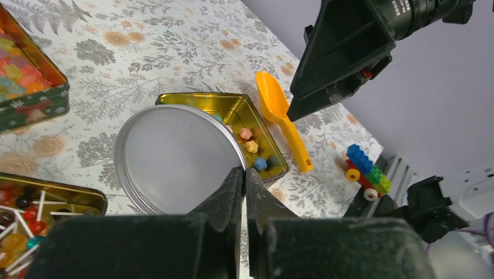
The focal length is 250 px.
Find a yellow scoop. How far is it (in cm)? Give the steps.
Position in the image: (273, 100)
Endpoints: (260, 71), (299, 170)
Apparent size = sqrt((299 - 260)**2 + (170 - 71)**2) = 106 px
True size ~ 22.0 cm
Depth = focal length * true size / apparent size = 250 * 22.0 / 106 = 51.9 cm
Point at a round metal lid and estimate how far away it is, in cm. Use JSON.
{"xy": [179, 153], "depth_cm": 15.1}
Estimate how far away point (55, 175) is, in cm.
28.8
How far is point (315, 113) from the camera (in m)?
0.651
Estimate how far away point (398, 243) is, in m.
0.032
